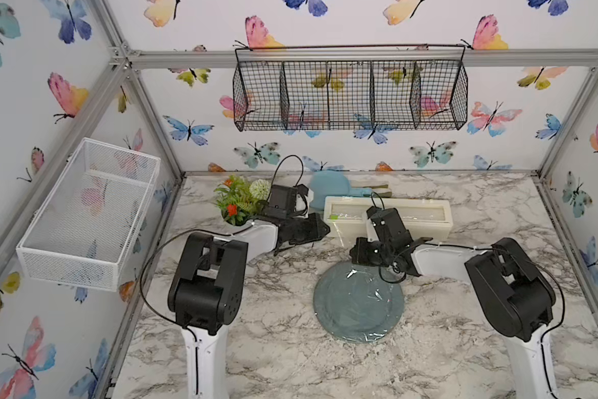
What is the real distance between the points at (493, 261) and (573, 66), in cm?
68.1
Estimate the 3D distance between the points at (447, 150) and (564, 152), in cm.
34.6
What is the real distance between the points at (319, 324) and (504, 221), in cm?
61.5
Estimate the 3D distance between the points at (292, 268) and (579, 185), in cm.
84.5
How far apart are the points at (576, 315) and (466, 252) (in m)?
0.502
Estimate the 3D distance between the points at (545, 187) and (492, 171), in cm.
18.3
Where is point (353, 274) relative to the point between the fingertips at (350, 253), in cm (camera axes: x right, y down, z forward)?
0.8, 4.8, -5.3
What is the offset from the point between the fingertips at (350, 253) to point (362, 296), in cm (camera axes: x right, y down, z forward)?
2.7, 9.6, -8.8
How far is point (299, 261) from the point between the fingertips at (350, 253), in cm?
13.7
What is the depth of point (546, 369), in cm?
60.4
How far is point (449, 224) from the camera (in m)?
1.006
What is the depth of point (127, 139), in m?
1.011
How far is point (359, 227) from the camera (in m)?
1.016
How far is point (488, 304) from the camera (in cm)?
58.2
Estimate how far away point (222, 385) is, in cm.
65.8
